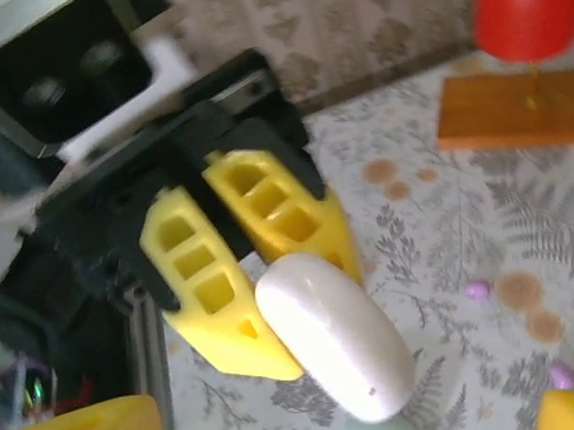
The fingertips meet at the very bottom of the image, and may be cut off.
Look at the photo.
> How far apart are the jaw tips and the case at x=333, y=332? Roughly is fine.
4 centimetres
